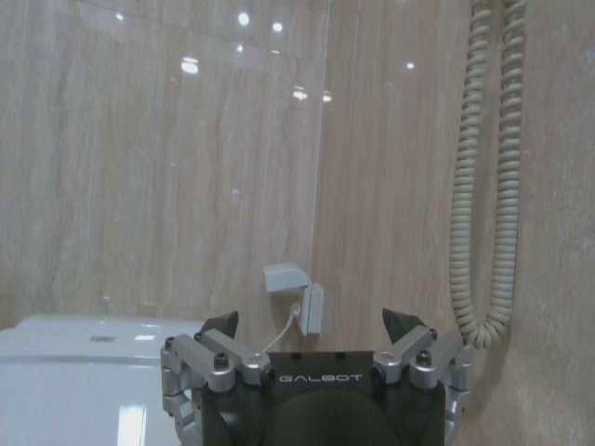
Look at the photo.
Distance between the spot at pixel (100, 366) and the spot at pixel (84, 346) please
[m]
around 0.057 m

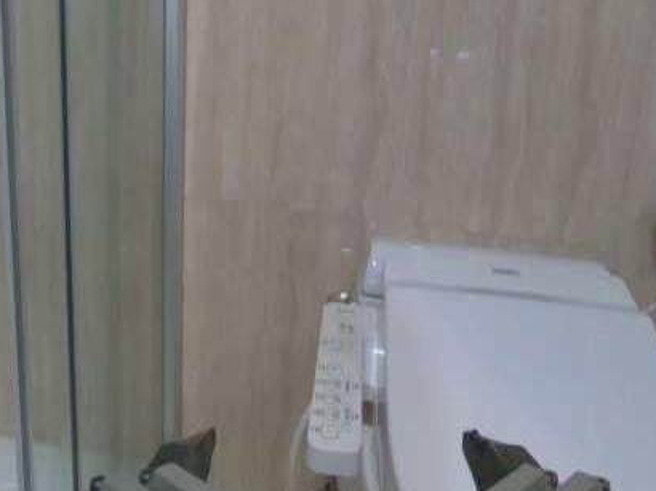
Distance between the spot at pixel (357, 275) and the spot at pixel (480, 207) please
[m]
around 0.263 m

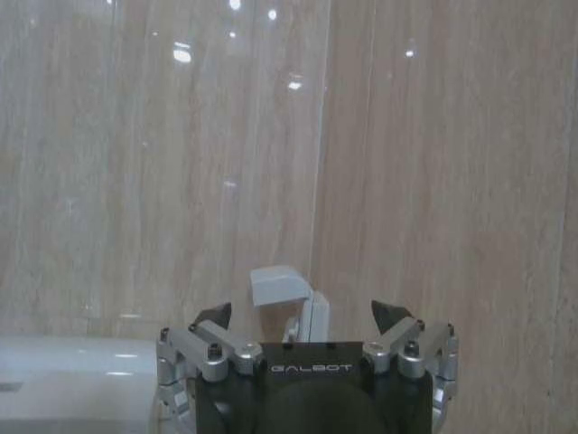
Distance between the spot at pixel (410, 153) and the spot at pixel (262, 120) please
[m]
around 0.407 m

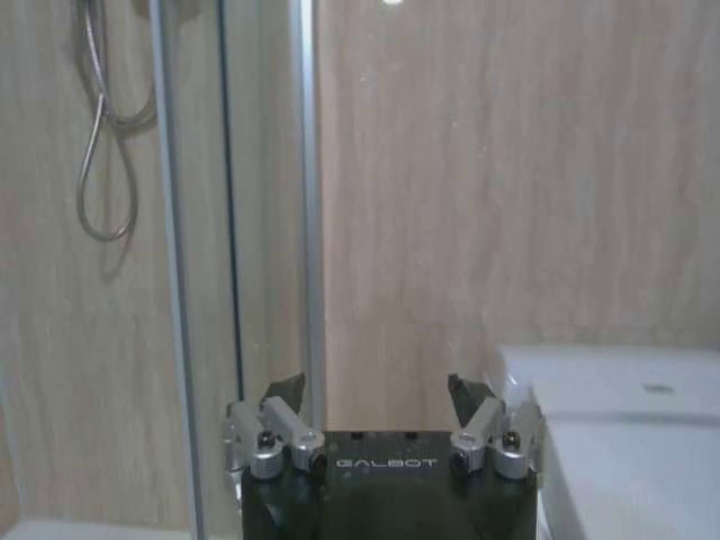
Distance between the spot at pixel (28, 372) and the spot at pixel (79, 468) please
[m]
around 0.226 m

